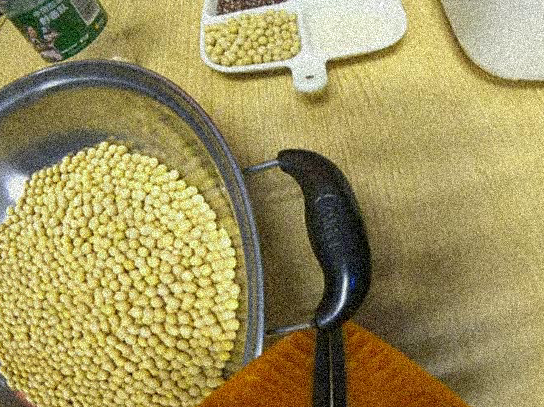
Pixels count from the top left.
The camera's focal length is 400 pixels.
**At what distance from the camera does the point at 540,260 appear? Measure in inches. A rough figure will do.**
7 inches

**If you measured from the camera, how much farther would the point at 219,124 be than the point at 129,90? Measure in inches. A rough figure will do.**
2 inches

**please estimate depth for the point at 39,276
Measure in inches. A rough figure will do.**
9 inches

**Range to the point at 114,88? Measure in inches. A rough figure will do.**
8 inches

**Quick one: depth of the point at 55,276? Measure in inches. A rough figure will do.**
9 inches

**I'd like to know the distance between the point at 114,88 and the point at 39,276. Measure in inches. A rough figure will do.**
6 inches

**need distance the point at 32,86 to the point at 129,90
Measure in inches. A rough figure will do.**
3 inches

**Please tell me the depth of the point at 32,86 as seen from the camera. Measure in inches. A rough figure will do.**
9 inches

